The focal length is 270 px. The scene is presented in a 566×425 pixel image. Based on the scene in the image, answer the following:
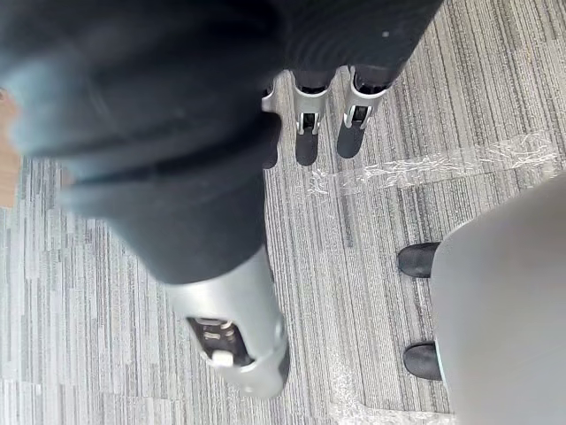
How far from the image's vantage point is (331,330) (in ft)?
1.890

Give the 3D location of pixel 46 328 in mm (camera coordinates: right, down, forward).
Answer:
(-824, 380, 959)

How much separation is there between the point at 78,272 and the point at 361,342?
0.922 m

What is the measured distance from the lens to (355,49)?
0.209 feet

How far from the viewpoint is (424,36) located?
1.803 ft

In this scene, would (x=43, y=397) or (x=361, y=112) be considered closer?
(x=361, y=112)

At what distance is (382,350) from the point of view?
21.18 inches

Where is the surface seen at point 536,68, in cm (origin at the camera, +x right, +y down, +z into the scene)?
(47.8, -28.2, 47.5)

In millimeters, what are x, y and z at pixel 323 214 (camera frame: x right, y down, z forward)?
(108, -18, 600)

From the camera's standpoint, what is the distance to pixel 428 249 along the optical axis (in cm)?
50.0

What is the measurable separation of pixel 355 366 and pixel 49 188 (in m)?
1.201

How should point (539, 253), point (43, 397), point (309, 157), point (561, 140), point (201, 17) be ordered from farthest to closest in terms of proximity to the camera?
point (43, 397) > point (561, 140) > point (309, 157) > point (539, 253) > point (201, 17)

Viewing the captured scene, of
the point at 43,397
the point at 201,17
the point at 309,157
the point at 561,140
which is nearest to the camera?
the point at 201,17

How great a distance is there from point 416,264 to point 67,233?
1.099m

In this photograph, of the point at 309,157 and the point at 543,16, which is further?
the point at 543,16

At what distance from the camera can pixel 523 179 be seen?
47.2cm

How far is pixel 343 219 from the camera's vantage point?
0.583 metres

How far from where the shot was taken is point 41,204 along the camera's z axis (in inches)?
40.69

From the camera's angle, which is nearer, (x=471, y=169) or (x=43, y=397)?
(x=471, y=169)

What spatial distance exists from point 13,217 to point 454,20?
160.8 cm

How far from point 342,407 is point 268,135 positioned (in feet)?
2.170

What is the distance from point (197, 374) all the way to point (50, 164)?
0.967 meters

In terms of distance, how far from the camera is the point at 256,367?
68 millimetres
